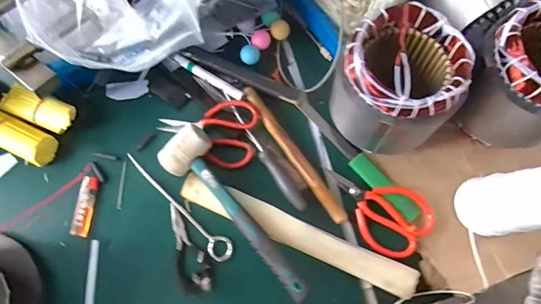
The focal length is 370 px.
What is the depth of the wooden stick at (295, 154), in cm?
55.4
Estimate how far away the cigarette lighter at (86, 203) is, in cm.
55.1
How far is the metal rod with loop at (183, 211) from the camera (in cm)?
54.4
